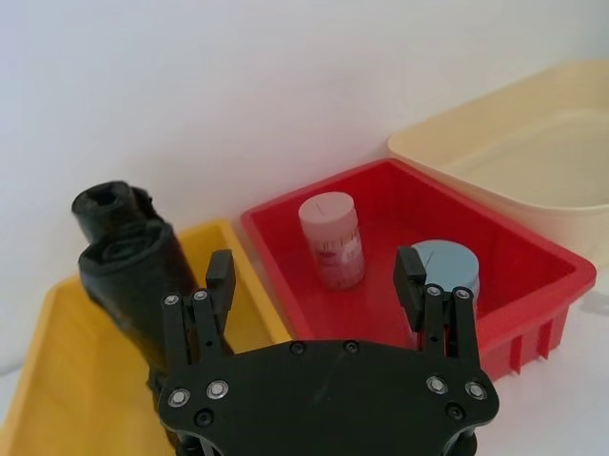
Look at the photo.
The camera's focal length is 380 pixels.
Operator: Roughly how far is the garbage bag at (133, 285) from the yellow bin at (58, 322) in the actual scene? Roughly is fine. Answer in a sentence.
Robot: The distance separating the garbage bag at (133, 285) and the yellow bin at (58, 322) is roughly 217 mm.
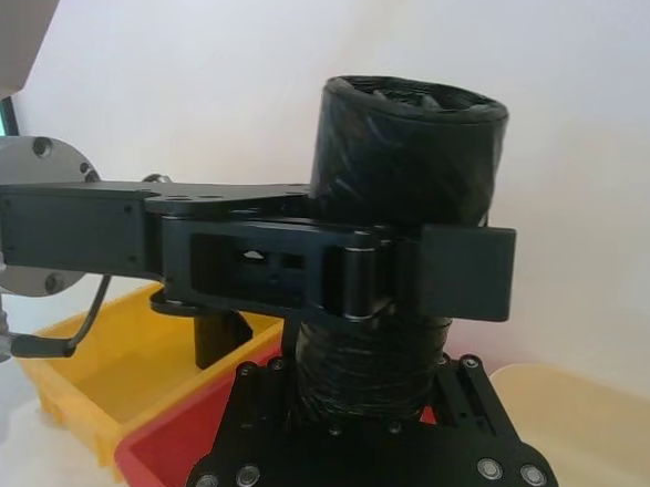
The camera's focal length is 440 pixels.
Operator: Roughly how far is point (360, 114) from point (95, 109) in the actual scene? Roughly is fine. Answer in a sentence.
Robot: The distance separating point (360, 114) and point (95, 109) is roughly 675 mm.
